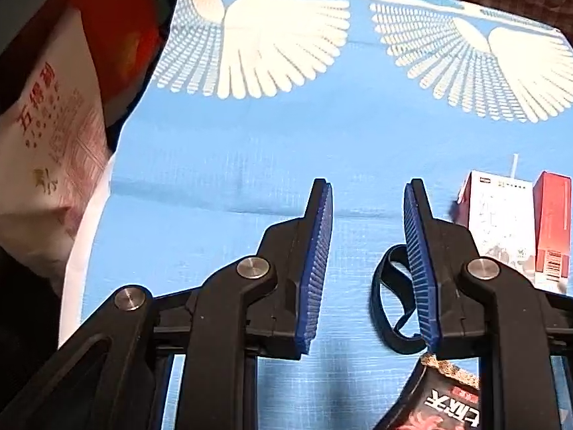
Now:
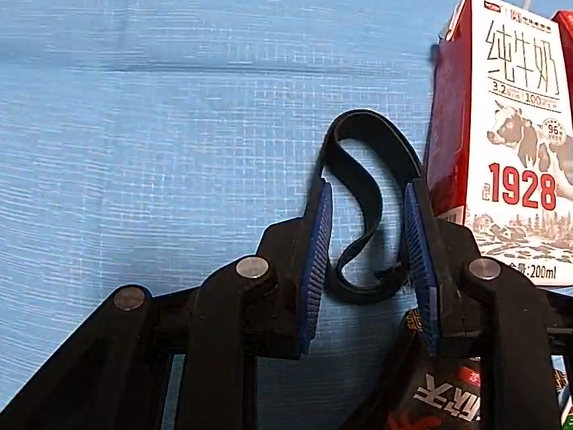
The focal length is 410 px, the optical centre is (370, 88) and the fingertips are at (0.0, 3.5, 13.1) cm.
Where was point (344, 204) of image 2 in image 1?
[395, 299]
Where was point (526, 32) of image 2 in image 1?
[509, 194]
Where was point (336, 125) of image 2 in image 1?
[389, 252]
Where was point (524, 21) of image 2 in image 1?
[508, 186]
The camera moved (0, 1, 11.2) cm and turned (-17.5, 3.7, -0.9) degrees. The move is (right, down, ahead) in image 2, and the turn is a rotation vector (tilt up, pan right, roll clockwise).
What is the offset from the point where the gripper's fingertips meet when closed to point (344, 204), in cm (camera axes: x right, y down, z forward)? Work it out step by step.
Match in image 1: (395, 299)
Lens distortion: too large to triangulate
Depth by eye ≈ 14.7 cm
Right of the camera ≈ -1.0 cm
Down from the camera ≈ 4.3 cm
From the fingertips = (right, down, depth) − fingertips = (-1.0, 4.3, 14.7) − (0.0, 3.5, 13.1) = (-1.0, 0.8, 1.6) cm
Would closing now pinch that exact spot? maybe
